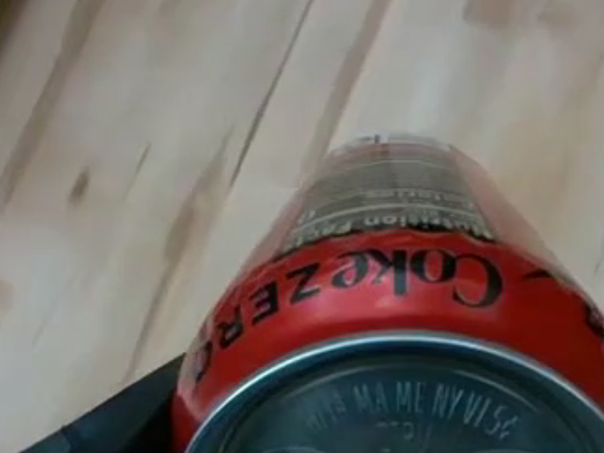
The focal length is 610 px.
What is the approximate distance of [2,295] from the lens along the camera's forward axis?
1.152ft

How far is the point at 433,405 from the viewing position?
0.07 metres

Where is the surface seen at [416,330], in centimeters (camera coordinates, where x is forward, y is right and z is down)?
(6.6, 1.3, 1.2)

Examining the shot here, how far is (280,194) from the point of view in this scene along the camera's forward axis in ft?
1.16

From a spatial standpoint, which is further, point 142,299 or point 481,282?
point 142,299

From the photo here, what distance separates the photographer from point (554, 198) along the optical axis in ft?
1.11

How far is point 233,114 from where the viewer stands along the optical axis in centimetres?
36.6

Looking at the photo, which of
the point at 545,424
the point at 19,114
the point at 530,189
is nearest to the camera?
the point at 545,424

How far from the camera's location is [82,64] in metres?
0.38

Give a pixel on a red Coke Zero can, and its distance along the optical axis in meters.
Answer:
(414, 310), 0.067 meters

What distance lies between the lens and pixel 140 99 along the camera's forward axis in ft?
1.22

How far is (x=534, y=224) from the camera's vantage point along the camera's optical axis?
1.105ft

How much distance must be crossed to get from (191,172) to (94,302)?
0.09 metres

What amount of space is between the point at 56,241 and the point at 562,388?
33.7 cm

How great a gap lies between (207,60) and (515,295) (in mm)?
334

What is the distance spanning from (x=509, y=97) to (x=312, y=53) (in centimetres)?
12.0

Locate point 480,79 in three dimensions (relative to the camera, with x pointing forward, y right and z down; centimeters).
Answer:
(36.0, 10.6, -8.7)

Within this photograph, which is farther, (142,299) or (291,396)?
(142,299)
